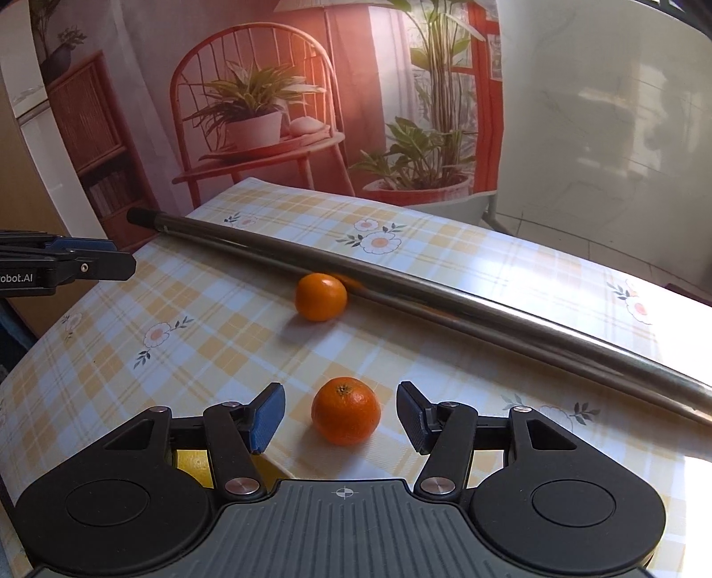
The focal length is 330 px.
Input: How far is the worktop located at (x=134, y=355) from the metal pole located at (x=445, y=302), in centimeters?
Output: 26.6 centimeters
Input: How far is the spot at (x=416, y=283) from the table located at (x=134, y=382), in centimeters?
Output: 24.0 centimeters
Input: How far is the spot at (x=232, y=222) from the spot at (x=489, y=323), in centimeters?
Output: 33.8 centimeters
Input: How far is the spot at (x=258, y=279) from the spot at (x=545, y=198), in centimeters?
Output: 116.4 centimeters
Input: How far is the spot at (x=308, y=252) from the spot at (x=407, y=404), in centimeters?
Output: 18.6 centimeters
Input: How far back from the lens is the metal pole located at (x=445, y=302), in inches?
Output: Around 8.6 inches.
